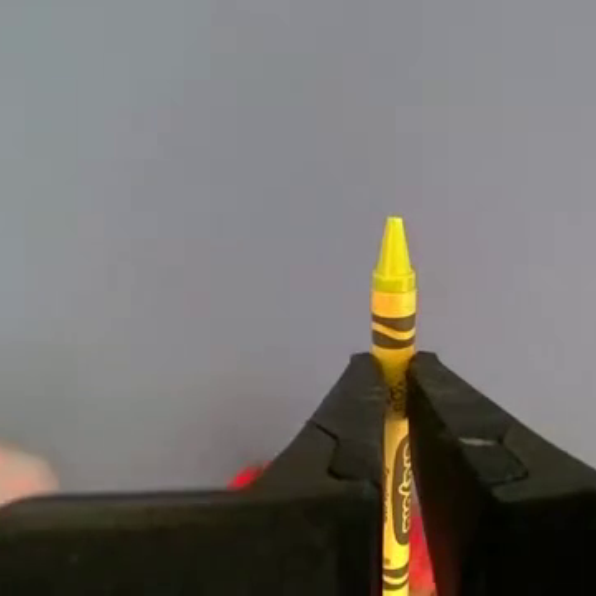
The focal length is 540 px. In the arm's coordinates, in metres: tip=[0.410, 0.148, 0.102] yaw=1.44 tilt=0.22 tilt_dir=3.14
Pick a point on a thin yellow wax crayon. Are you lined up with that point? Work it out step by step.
Thin yellow wax crayon: pixel (391, 315)
Going straight down, the gripper lands at: (374, 306)
Gap right in the picture ≈ -0.001 m
Gap up in the picture ≈ 0.016 m
Picture right, in the arm's axes = (cos(yaw), sin(yaw)) = (cos(1.44), sin(1.44)) = (0.130, 0.991)
Picture up, in the arm's axes = (-sin(yaw), cos(yaw)) = (-0.991, 0.130)
Move = gap right × picture right + gap up × picture up = -0.001 × (0.130, 0.991) + 0.016 × (-0.991, 0.130) = (-0.016, 0.001) m
Goal = tip + move = (0.410, 0.148) + (-0.016, 0.001) = (0.394, 0.149) m
Length of the move = √((-0.016)² + 0.001²) = 0.016 m
Lined up (within 0.02 m)? 0.016 < 0.02, so yes
